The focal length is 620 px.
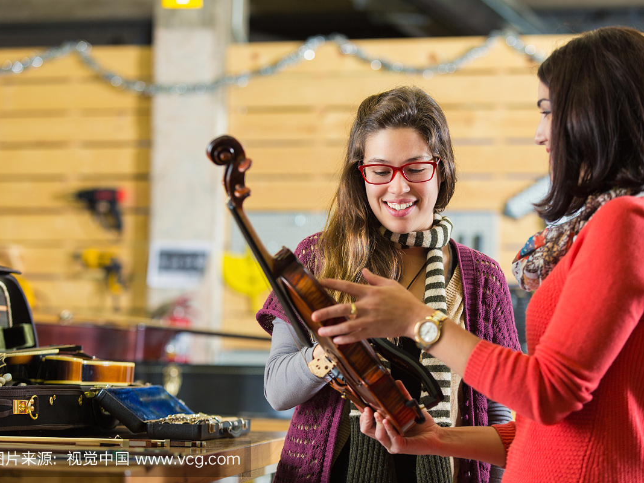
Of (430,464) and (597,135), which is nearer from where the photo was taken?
(597,135)

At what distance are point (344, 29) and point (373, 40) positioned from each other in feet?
1.52

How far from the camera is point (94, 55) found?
4.47 m

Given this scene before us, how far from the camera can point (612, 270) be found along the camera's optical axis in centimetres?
79

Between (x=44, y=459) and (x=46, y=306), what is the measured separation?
367cm

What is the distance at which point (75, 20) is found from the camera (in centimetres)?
475

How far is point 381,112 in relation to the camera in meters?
1.38

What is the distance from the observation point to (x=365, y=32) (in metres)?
4.81

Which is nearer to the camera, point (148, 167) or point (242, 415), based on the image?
point (242, 415)

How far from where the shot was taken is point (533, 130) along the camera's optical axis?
3.91m

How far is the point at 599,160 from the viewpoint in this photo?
0.87 m

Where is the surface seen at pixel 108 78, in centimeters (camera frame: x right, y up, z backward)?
(-149, 114, -440)

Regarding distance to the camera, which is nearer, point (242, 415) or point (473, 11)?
point (242, 415)

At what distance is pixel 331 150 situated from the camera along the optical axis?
4113 millimetres

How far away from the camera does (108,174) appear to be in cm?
439

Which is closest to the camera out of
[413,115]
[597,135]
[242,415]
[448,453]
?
[597,135]

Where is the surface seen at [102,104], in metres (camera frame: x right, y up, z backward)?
(-1.54, 0.97, -4.43)

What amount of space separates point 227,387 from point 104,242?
6.44ft

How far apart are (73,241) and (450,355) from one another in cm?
403

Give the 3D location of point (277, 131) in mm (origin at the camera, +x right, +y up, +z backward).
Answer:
(-293, 729, -4168)

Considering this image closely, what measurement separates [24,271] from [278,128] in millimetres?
2076

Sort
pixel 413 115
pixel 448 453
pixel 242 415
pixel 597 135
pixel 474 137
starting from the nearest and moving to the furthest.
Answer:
pixel 597 135 → pixel 448 453 → pixel 413 115 → pixel 242 415 → pixel 474 137

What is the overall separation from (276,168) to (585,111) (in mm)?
3365
